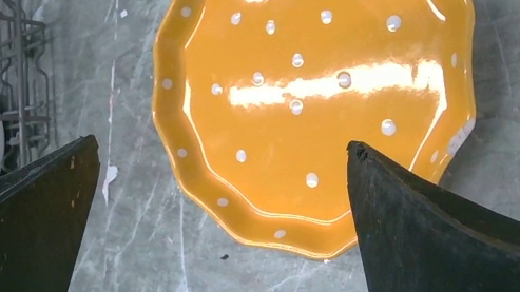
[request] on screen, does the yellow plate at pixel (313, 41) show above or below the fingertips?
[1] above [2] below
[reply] 1
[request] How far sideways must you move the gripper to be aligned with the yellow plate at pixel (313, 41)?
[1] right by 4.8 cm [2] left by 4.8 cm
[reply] 1
